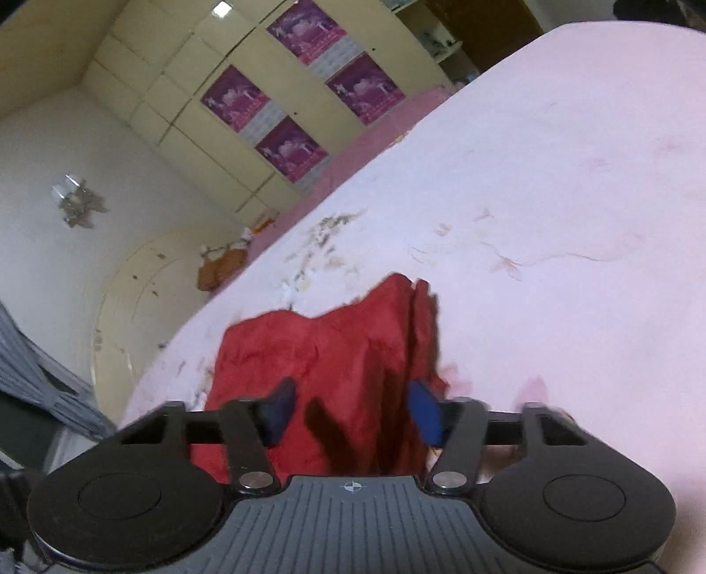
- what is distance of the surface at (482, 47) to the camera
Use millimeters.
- 2017 mm.
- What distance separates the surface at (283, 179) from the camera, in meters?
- 2.504 m.
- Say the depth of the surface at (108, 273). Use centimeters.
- 148.5 cm.
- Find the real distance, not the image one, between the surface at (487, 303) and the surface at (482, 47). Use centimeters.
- 292.9 cm.
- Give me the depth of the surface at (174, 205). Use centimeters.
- 211.8 cm.
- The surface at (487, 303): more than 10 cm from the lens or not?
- Yep.
